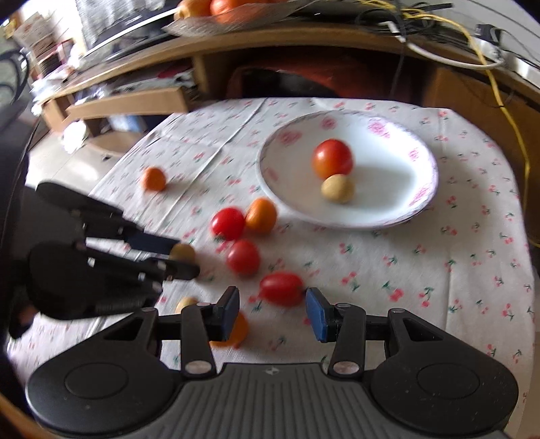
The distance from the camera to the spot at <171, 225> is 0.258 meters.
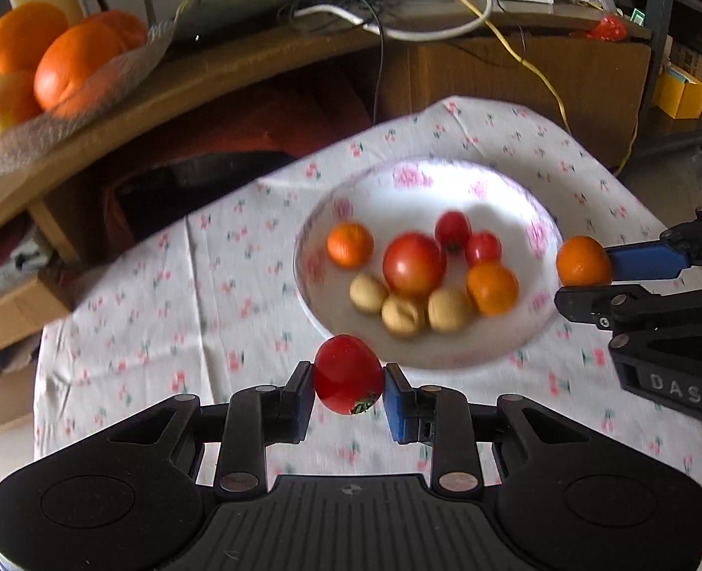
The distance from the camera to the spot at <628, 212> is 0.268 meters.
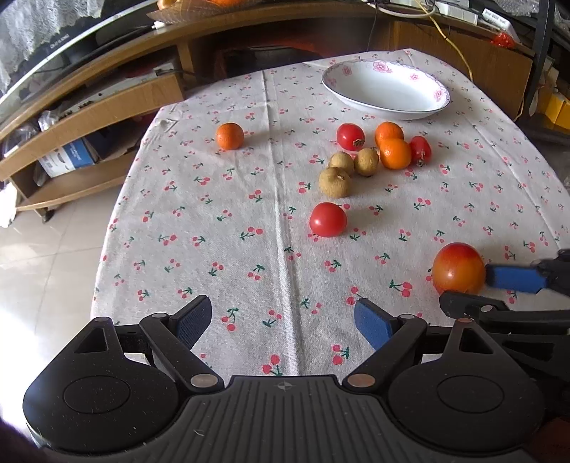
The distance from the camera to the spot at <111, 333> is 0.077 meters.
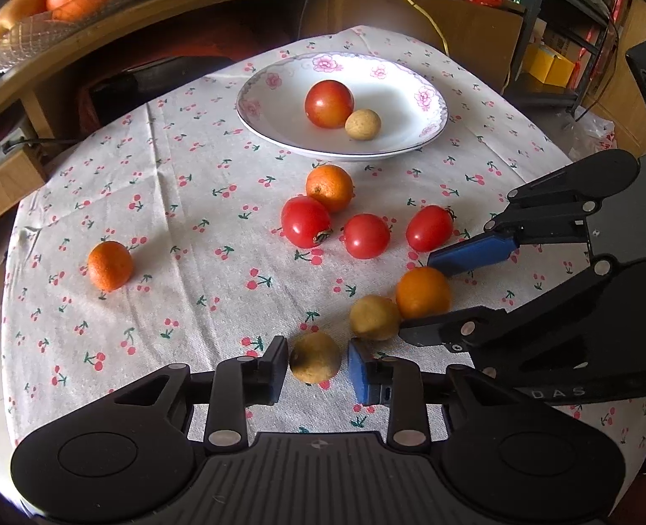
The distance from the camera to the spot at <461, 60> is 0.449 meters.
